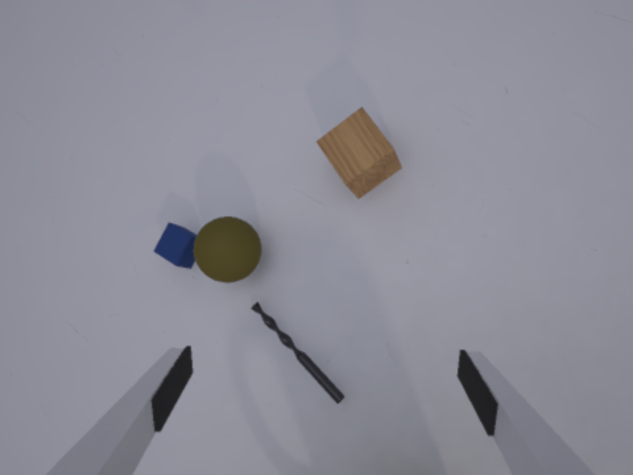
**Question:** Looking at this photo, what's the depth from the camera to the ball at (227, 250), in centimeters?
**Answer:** 25.2 centimeters

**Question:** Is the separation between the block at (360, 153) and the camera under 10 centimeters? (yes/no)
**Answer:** no

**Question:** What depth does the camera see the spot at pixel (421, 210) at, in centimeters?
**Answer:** 25.7 centimeters

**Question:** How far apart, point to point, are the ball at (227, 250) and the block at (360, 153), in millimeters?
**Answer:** 97 millimeters

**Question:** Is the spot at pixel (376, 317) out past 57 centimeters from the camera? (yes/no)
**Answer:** no

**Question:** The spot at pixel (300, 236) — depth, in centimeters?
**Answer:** 28.1 centimeters

